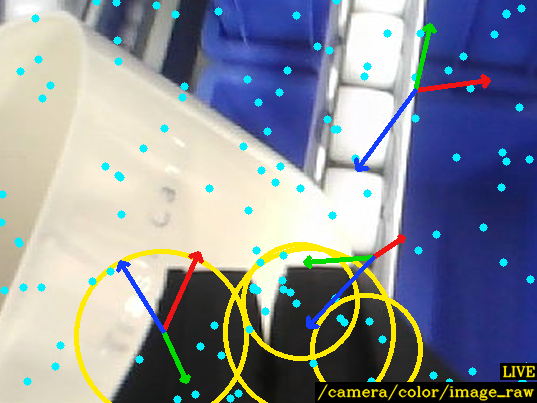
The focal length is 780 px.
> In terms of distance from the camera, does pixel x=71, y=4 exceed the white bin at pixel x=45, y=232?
Yep
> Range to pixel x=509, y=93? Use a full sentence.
Relative to the camera, pixel x=509, y=93 sits at a depth of 70.7 cm.
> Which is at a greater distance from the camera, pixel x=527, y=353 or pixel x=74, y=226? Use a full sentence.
Between pixel x=527, y=353 and pixel x=74, y=226, the greater distance from the camera belongs to pixel x=527, y=353.
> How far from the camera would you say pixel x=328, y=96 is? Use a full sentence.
The depth of pixel x=328, y=96 is 31.6 cm.
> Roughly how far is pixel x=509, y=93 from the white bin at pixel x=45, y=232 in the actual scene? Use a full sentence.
The Euclidean distance from pixel x=509, y=93 to the white bin at pixel x=45, y=232 measures 61.0 cm.
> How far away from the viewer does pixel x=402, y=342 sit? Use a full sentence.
Seen from the camera, pixel x=402, y=342 lies at a depth of 9.6 cm.
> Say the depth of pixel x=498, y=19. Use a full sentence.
The range from the camera to pixel x=498, y=19 is 63.2 cm.
